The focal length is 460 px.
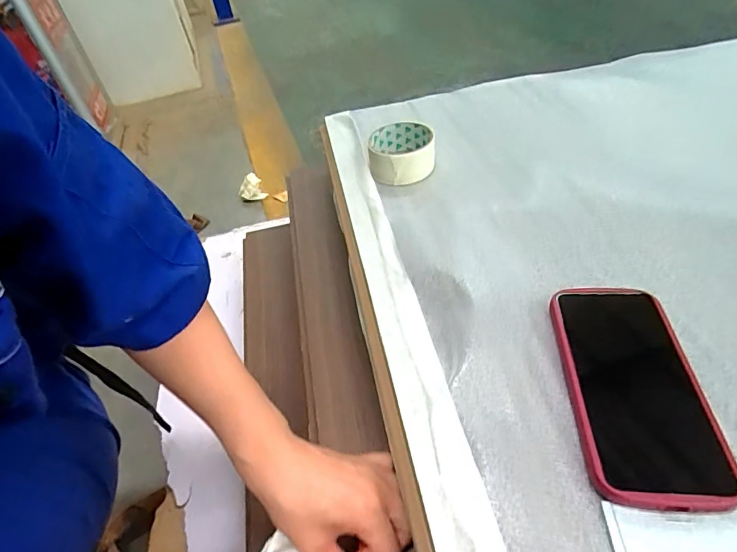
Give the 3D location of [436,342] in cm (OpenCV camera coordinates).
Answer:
(5.5, 5.4, 37.1)

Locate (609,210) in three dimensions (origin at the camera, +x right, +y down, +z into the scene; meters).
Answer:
(0.246, -0.067, 0.466)

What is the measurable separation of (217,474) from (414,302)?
14.09 inches

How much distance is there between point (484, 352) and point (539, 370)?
0.133 feet

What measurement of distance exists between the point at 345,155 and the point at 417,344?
1.135ft

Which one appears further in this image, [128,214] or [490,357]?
[490,357]

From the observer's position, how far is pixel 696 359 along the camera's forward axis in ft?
1.107

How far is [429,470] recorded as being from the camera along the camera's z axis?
11.72 inches

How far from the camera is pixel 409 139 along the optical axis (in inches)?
23.43

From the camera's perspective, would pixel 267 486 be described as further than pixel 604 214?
No

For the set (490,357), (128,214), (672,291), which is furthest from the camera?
(672,291)

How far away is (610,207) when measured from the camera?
0.469 meters

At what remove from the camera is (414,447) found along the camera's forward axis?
0.312 m

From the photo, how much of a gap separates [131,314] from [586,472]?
0.296 m

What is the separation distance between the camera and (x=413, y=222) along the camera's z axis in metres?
0.492

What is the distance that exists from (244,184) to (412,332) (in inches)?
44.85

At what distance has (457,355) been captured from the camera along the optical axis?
350 millimetres

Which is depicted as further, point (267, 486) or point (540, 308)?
point (540, 308)

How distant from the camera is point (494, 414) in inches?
12.49

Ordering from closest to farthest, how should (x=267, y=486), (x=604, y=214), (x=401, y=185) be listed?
1. (x=267, y=486)
2. (x=604, y=214)
3. (x=401, y=185)

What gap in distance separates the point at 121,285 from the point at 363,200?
1.045 ft

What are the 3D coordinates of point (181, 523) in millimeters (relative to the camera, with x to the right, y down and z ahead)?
(-221, 292, 538)

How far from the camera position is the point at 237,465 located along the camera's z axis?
316 millimetres
